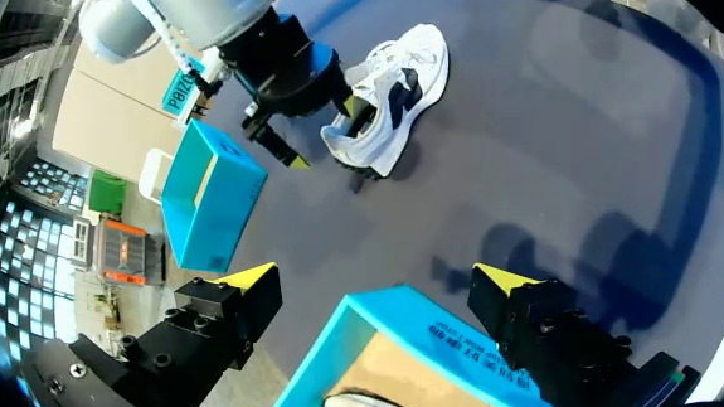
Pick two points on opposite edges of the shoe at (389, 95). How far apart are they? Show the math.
Real size: about 13.4 cm
Endpoints: (349, 68), (419, 115)
Size in pixels = sqrt((419 - 349)^2 + (115 - 68)^2) = 84 px
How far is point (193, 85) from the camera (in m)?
1.455
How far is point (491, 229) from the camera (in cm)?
32.5
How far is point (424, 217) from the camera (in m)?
0.378
